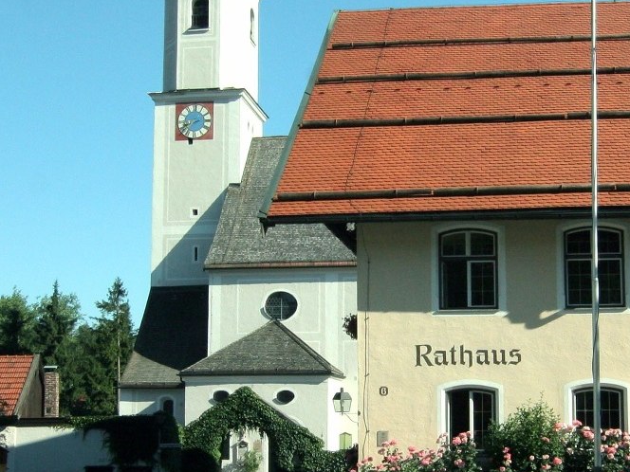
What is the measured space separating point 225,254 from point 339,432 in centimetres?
1029

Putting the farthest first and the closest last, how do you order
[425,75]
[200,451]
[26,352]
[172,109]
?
[26,352], [172,109], [200,451], [425,75]

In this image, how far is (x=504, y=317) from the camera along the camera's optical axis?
23100 millimetres

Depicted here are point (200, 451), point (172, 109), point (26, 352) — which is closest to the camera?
point (200, 451)

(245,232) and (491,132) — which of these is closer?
(491,132)

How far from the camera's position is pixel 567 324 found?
22.9 m

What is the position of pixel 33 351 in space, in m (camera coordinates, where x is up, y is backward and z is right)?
(-7.29, -78.26, -17.75)

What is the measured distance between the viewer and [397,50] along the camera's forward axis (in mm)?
28275

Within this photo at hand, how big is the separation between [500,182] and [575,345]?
132 inches

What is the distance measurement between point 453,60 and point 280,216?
703 centimetres

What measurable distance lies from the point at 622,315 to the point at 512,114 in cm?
495

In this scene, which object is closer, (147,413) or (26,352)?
(147,413)

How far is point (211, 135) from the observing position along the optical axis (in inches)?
2067

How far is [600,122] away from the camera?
24.8m

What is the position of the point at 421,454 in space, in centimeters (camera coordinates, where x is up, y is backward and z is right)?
(-398, -2226, 194)

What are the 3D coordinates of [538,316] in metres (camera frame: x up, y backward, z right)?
(-1.51, -23.02, 4.21)

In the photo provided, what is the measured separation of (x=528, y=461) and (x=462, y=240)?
454 centimetres

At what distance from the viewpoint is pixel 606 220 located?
75.2 ft

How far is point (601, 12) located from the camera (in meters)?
29.1

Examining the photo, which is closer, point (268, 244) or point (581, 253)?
point (581, 253)

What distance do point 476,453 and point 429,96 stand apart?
821 centimetres

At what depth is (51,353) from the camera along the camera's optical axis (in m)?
78.9

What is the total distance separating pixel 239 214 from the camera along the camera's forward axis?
1953 inches
